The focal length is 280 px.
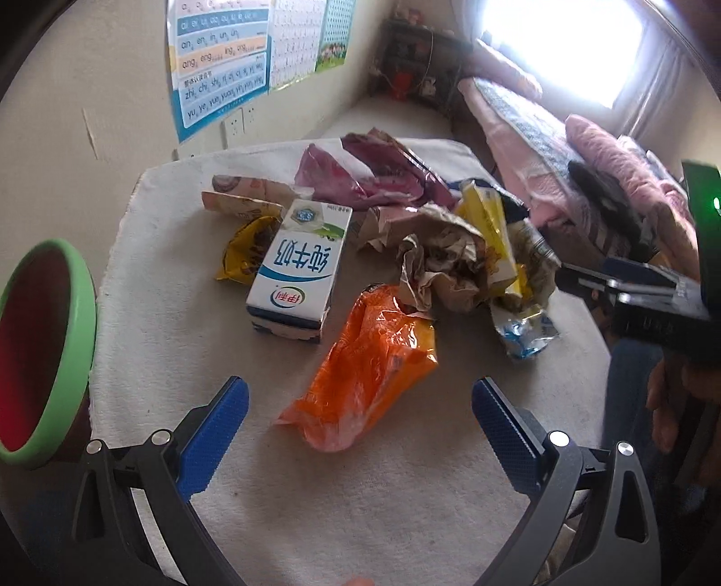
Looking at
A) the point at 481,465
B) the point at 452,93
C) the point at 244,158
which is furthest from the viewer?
the point at 452,93

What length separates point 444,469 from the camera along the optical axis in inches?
6.39

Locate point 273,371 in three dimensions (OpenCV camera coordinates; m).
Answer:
(-0.060, 0.046, 0.180)

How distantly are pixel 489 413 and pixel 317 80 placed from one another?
1307 millimetres

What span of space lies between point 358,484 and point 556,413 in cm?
18.8

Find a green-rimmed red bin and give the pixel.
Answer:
(41,352)

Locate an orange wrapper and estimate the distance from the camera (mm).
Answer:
(370, 374), 136 mm

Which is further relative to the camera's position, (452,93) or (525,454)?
(452,93)

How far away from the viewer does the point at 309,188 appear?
0.246 m

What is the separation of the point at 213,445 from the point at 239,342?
0.119 meters

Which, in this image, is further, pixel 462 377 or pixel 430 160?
pixel 430 160

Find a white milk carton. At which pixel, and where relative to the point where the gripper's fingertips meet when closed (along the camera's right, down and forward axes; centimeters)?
(300, 271), offset (-4.0, -5.7, 5.0)

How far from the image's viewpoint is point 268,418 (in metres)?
0.163

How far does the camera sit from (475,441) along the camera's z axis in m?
0.176

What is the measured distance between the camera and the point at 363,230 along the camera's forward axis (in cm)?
23.2

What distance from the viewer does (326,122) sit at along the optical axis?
4.035 ft

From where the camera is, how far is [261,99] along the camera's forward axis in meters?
0.615

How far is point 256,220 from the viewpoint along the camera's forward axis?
7.61 inches

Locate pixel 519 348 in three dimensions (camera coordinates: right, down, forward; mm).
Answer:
(118, 33, 180)

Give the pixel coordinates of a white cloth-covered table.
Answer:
(149, 343)

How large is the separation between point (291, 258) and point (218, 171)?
21.1 cm
